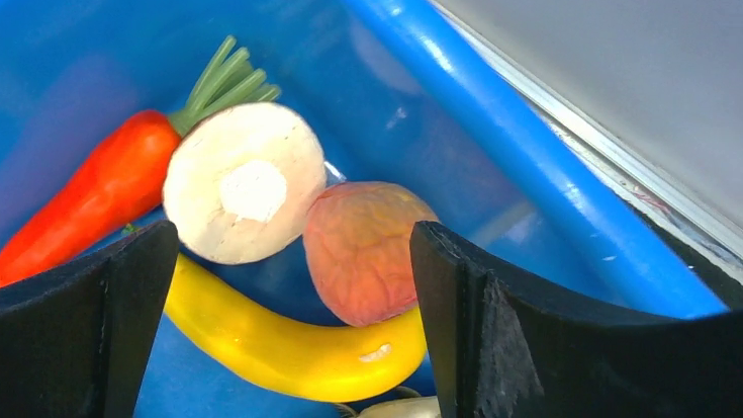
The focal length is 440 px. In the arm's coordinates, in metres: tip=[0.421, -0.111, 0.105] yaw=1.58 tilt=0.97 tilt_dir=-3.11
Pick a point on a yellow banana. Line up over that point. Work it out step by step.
Yellow banana: pixel (292, 342)
Going straight down, the gripper lands at: (299, 228)
Gap right in the image ~ -0.003 m
Gap up in the image ~ -0.052 m
Image right, in the arm's axes = (cos(yaw), sin(yaw)) = (cos(1.58), sin(1.58)) = (-0.009, 1.000)
Image up, in the arm's axes = (-sin(yaw), cos(yaw)) = (-1.000, -0.009)
Move = gap right * image right + gap up * image up = -0.003 * (-0.009, 1.000) + (-0.052) * (-1.000, -0.009) = (0.052, -0.003) m
Target = tip + move = (0.421, -0.111) + (0.052, -0.003) = (0.473, -0.114) m
Length of the move = sqrt(0.052**2 + (-0.003)**2) = 0.052 m
Lined up before moving (within 0.02 m)? 0.052 >= 0.02, so no
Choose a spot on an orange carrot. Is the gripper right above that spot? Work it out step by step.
Orange carrot: pixel (90, 195)
Going straight down, the gripper lands at: (299, 228)
Gap right in the image ~ -0.098 m
Gap up in the image ~ 0.016 m
Image right, in the arm's axes = (cos(yaw), sin(yaw)) = (cos(1.58), sin(1.58)) = (-0.009, 1.000)
Image up, in the arm's axes = (-sin(yaw), cos(yaw)) = (-1.000, -0.009)
Move = gap right * image right + gap up * image up = -0.098 * (-0.009, 1.000) + 0.016 * (-1.000, -0.009) = (-0.015, -0.098) m
Target = tip + move = (0.421, -0.111) + (-0.015, -0.098) = (0.406, -0.209) m
Length of the move = sqrt((-0.015)**2 + (-0.098)**2) = 0.099 m
Lined up (within 0.02 m)? 0.099 >= 0.02, so no
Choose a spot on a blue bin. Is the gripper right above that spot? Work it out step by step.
Blue bin: pixel (454, 84)
Going straight down, the gripper lands at: (299, 228)
Gap right in the image ~ 0.046 m
Gap up in the image ~ 0.041 m
Image right, in the arm's axes = (cos(yaw), sin(yaw)) = (cos(1.58), sin(1.58)) = (-0.009, 1.000)
Image up, in the arm's axes = (-sin(yaw), cos(yaw)) = (-1.000, -0.009)
Move = gap right * image right + gap up * image up = 0.046 * (-0.009, 1.000) + 0.041 * (-1.000, -0.009) = (-0.041, 0.046) m
Target = tip + move = (0.421, -0.111) + (-0.041, 0.046) = (0.380, -0.065) m
Length of the move = sqrt((-0.041)**2 + 0.046**2) = 0.062 m
Lined up (within 0.02 m)? 0.062 >= 0.02, so no
